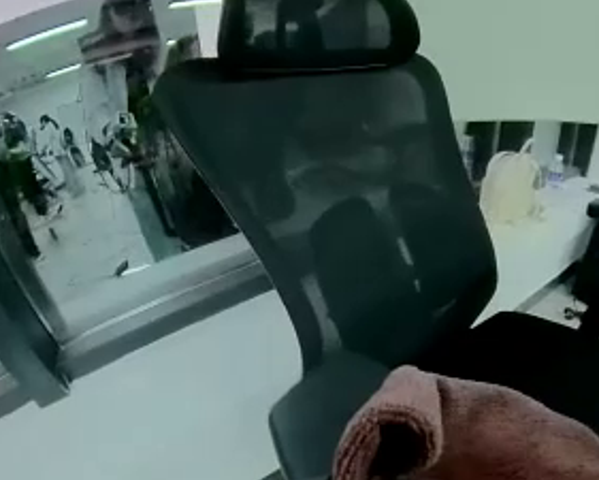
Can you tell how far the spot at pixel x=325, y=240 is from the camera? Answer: 456 millimeters from the camera.
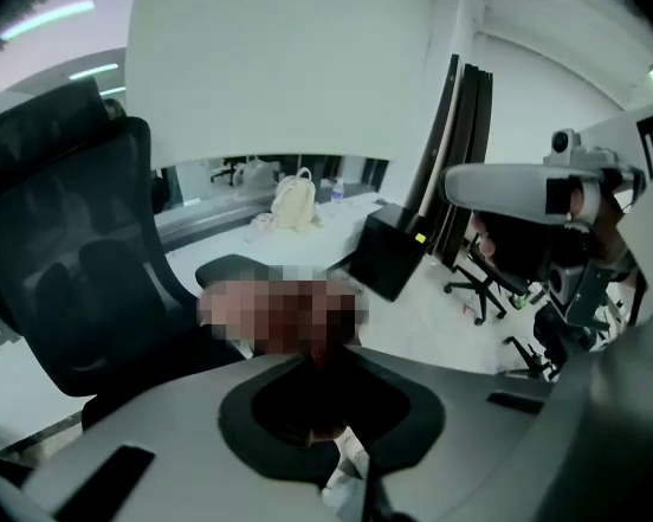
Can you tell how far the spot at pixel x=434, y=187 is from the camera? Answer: 1508 millimeters from the camera.
